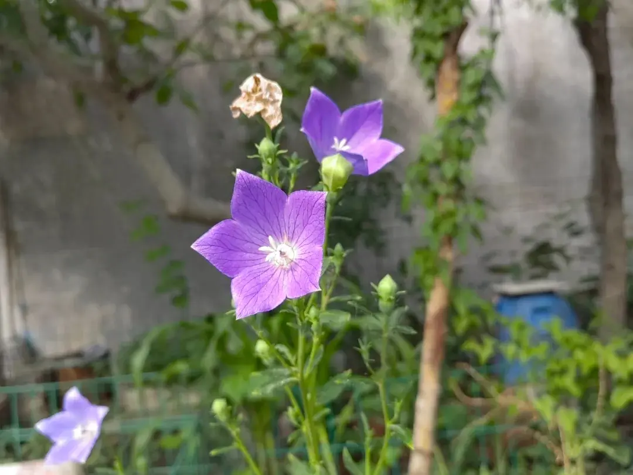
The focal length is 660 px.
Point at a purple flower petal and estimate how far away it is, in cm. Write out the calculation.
Pixel: (230, 247)
Edges: (194, 243), (265, 254)
Size in the image = √((265 - 194)² + (254 - 243)²) = 72 px
Physical size ≈ 3.1 cm
Distance = focal length × physical size / size in the image = 660 × 3.1 / 72 = 28.4 cm
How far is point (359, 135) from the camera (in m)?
0.353
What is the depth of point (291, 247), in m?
0.291
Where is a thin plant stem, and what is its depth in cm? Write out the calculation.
Pixel: (305, 396)
Edges: (300, 313), (312, 464)
Size in the image = √((312 - 300)² + (464 - 313)²) = 151 px
Physical size ≈ 7.2 cm
Distance = focal length × physical size / size in the image = 660 × 7.2 / 151 = 31.5 cm
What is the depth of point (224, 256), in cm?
27.9
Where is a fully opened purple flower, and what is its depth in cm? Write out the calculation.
Pixel: (267, 244)
Edges: (248, 315), (281, 190)
Size in the image = √((281 - 248)² + (315 - 190)²) = 129 px
Physical size ≈ 5.5 cm
Distance = focal length × physical size / size in the image = 660 × 5.5 / 129 = 28.1 cm
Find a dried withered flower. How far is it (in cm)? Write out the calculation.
Pixel: (259, 100)
Edges: (239, 88), (281, 113)
Size in the image = √((281 - 239)² + (113 - 88)²) = 49 px
Physical size ≈ 2.2 cm
Distance = focal length × physical size / size in the image = 660 × 2.2 / 49 = 29.6 cm
